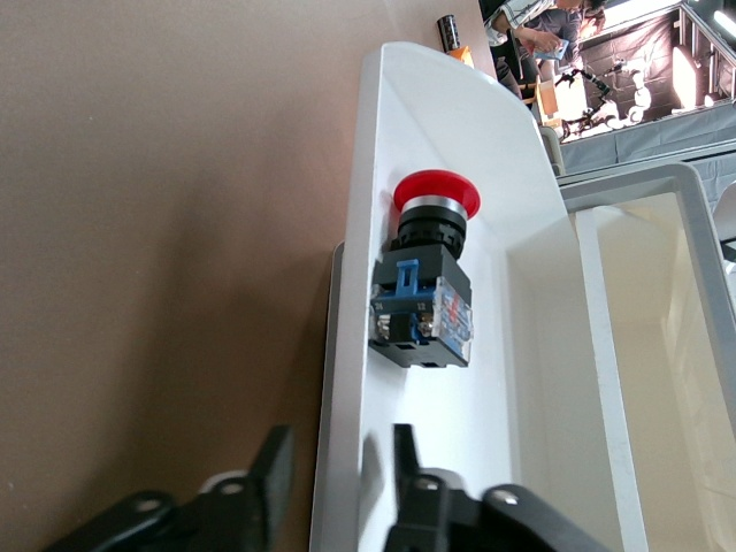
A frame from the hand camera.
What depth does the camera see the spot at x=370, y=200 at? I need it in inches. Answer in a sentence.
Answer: The range from the camera to the spot at x=370, y=200 is 6.5 in.
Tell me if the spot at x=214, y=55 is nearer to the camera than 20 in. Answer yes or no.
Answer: yes
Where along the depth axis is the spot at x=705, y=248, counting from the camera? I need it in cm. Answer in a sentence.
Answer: In camera coordinates, the spot at x=705, y=248 has a depth of 27.2 cm.
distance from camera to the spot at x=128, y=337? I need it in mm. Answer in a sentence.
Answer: The spot at x=128, y=337 is at a depth of 235 mm.
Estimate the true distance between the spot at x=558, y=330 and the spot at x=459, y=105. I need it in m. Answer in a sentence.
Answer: A straight line from the spot at x=558, y=330 to the spot at x=459, y=105 would be 0.183 m long.
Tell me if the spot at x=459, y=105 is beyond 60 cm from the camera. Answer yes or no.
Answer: no
